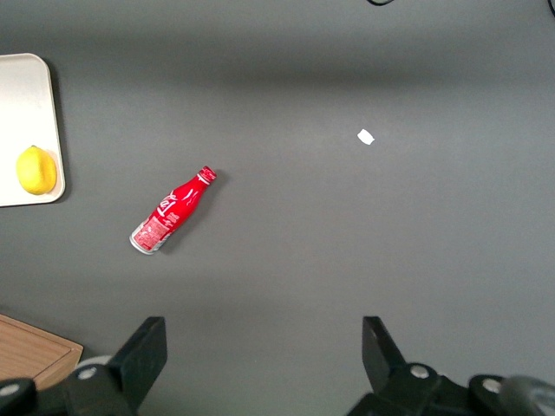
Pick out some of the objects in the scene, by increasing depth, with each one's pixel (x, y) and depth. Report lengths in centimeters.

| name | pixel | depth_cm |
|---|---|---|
| red bottle | [182, 201] | 54.3 |
| small white paper piece | [365, 137] | 57.5 |

